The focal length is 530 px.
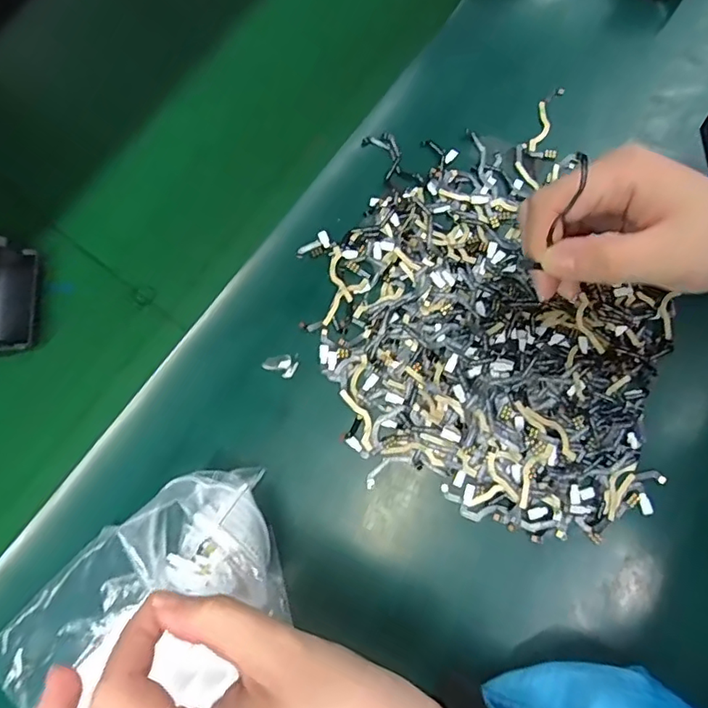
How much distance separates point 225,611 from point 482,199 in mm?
259

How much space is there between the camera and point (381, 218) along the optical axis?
335 mm

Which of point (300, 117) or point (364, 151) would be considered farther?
point (300, 117)

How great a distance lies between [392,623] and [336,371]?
14.0 centimetres

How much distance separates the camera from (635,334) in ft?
0.972

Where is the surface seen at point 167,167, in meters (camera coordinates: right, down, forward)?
(-0.137, -0.141, 0.407)

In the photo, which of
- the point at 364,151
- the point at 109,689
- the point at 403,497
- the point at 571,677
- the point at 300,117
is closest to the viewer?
the point at 109,689

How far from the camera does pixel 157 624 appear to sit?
229mm

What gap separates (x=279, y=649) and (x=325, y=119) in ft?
1.108

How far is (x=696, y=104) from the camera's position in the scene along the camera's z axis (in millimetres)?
318

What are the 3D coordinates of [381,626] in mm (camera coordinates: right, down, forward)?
(17, 145, 299)

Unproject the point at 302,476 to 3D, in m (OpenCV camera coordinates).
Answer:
(-0.028, 0.070, 0.321)

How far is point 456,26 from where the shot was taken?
352 mm

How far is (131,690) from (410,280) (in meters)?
0.226

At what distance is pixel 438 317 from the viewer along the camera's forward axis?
0.313 meters

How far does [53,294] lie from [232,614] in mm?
257

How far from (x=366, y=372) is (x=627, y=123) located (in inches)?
9.30

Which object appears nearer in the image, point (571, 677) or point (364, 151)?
point (571, 677)

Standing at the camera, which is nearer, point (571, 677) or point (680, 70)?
point (571, 677)

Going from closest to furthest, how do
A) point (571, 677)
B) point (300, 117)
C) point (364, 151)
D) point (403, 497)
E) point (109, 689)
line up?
point (109, 689) < point (571, 677) < point (403, 497) < point (364, 151) < point (300, 117)

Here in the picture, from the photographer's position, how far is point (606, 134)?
1.064 feet

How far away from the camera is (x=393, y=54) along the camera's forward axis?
0.372 m

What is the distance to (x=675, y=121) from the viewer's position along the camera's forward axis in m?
0.317
